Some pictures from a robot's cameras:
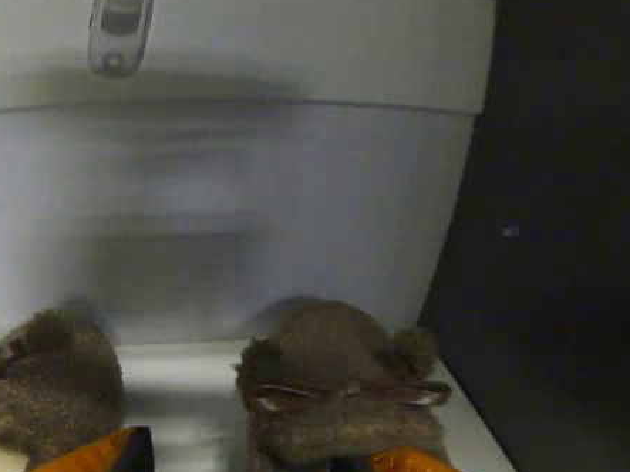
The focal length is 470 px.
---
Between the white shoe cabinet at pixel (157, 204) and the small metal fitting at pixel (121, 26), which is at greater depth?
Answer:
The white shoe cabinet.
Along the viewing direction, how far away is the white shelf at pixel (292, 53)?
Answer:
Approximately 0.182 metres.
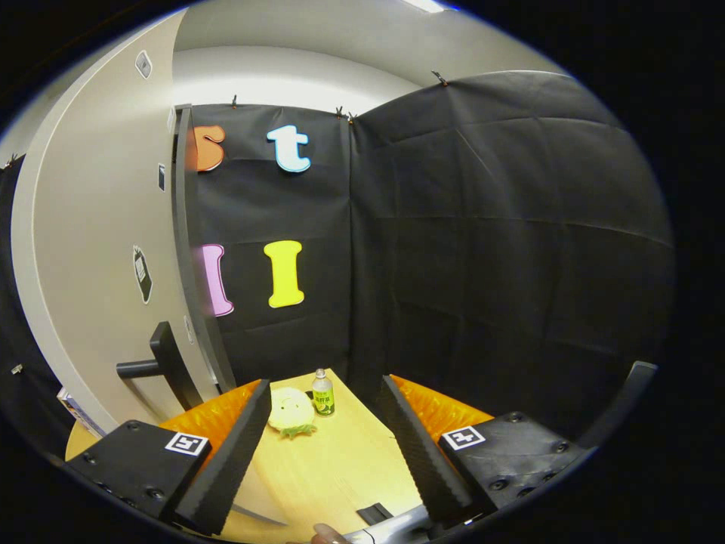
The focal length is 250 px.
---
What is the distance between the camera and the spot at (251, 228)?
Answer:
Approximately 0.867 metres.
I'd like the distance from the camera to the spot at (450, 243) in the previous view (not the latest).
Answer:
Approximately 0.250 metres.
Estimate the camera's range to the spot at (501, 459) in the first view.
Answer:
Approximately 0.187 metres.
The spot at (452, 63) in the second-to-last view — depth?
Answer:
Approximately 0.202 metres.
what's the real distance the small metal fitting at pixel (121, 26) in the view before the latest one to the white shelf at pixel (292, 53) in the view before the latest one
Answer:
Approximately 0.071 metres.
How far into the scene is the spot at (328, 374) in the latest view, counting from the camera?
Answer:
Approximately 0.877 metres.
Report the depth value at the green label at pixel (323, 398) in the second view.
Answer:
Approximately 0.627 metres.
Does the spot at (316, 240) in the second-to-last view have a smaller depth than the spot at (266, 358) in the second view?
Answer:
Yes.
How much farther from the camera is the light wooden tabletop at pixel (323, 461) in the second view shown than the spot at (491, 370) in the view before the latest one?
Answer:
0.246 metres.
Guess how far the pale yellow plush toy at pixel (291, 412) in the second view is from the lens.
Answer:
Approximately 0.565 metres.
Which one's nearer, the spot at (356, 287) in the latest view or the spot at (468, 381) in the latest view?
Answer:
The spot at (468, 381) in the latest view.
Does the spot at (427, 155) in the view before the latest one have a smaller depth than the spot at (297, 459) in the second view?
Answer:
Yes.
